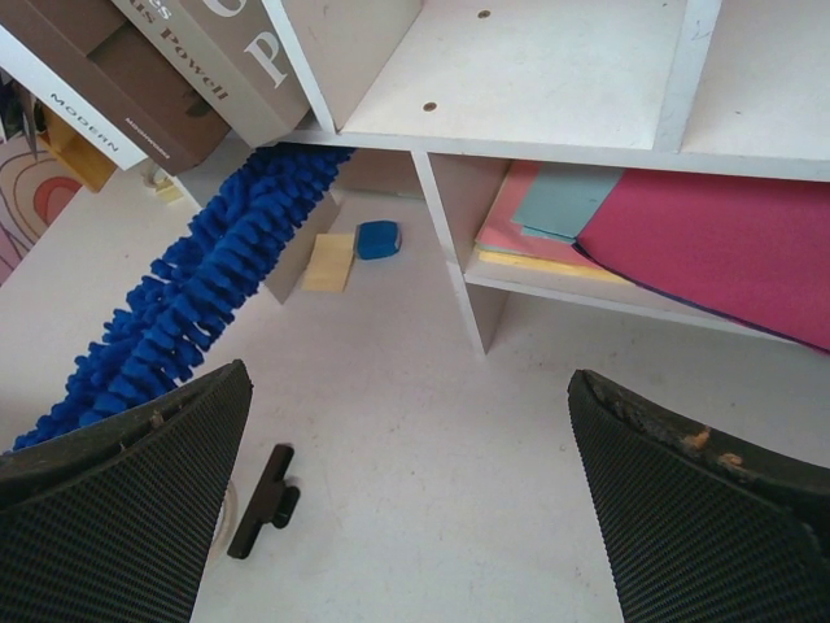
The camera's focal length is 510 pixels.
Query: Quick one: is the black clip leftward of the tool tip?
Result: yes
Query: Is the gripper going to be short of the black clip even after moving 18 cm in the direction it points?
Result: no
